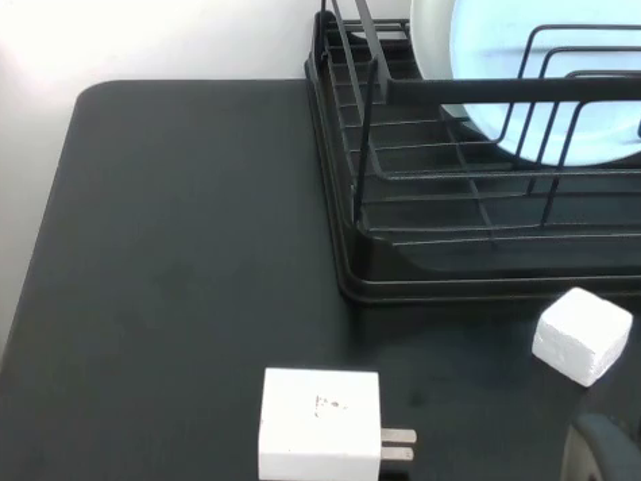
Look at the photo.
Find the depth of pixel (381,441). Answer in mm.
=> 354 millimetres
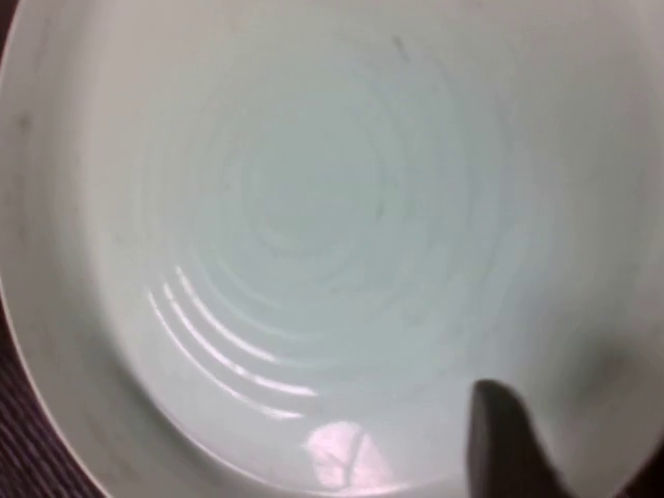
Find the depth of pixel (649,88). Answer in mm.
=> 125 millimetres
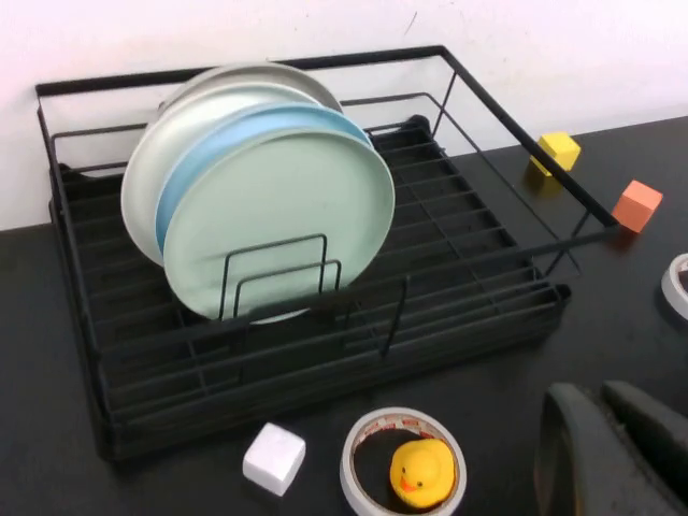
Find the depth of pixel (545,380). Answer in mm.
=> 592 millimetres
